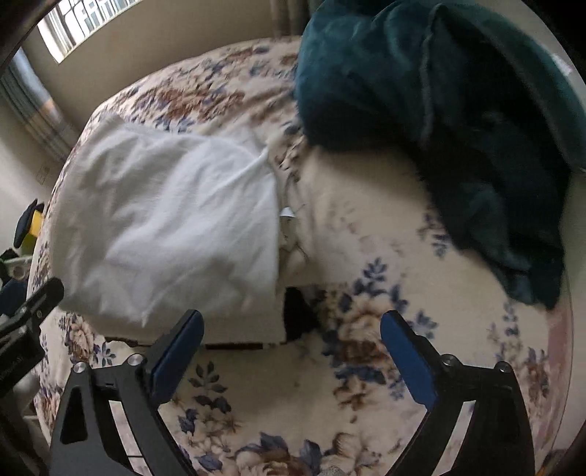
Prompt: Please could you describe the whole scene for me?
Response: A cream fabric with a floral print in blue and brown covers most of the view. A pale folded cloth rests on the left with something dark beneath it, and a dark teal, crumpled fabric lies at the upper right. Two black gripper fingers come in from the bottom of the picture.

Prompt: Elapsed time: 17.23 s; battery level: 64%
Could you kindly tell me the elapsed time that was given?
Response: The elapsed time given is 17.23 s.

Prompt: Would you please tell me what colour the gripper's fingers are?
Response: The gripper's fingers are black.

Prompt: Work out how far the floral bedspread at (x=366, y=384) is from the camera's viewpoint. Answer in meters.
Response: 0.299 m.

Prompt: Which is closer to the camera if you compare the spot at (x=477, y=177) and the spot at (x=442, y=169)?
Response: The spot at (x=477, y=177).

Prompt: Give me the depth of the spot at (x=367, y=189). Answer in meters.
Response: 0.412 m.

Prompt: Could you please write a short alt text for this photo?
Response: Two dark gripper fingers reach over a patterned surface with bundles of fabric lying on it.

